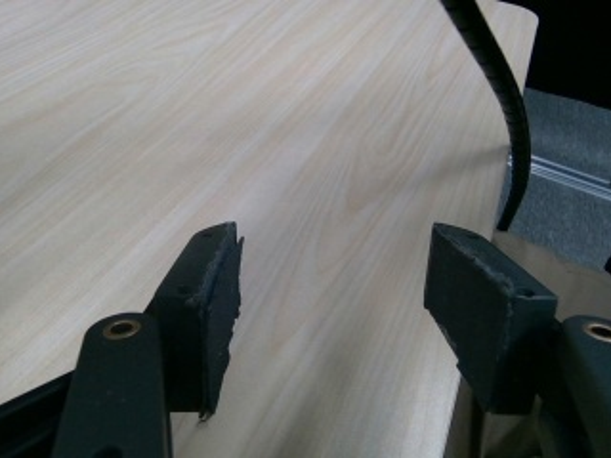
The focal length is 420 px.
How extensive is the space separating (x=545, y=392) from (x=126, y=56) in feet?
1.038

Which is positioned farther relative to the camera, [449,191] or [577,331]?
[449,191]

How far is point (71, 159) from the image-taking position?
0.221 meters

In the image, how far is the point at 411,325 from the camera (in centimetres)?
17.5

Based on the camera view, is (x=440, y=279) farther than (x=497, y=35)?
No

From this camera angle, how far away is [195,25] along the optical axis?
0.331 meters

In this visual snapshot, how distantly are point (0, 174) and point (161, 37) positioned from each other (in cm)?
16.6

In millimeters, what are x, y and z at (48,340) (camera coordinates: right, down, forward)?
(-98, 43, 156)

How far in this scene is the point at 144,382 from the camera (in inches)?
2.20

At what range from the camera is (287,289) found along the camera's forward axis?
181 mm

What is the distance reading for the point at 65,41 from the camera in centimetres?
29.9

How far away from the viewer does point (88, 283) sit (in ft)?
0.569

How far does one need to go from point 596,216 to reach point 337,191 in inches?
46.21

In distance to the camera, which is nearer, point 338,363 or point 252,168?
point 338,363

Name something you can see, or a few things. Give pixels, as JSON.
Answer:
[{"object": "black cable", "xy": [493, 86]}]

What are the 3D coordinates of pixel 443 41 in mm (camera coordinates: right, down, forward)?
(117, -160, 352)

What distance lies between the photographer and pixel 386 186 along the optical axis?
22.9cm

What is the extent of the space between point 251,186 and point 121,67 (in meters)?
0.146
